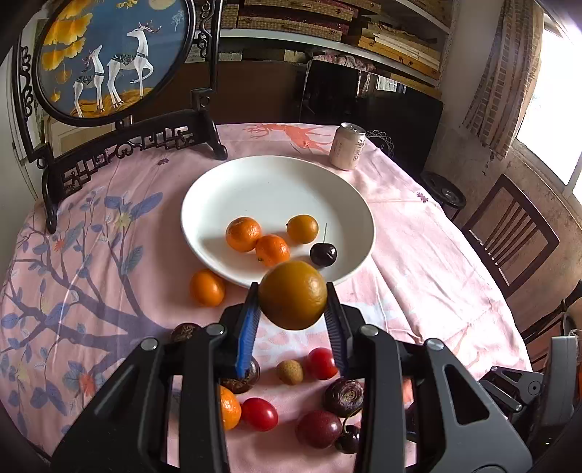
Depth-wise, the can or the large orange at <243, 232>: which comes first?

large orange

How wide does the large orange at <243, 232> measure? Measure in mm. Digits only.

36

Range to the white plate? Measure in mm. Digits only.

352

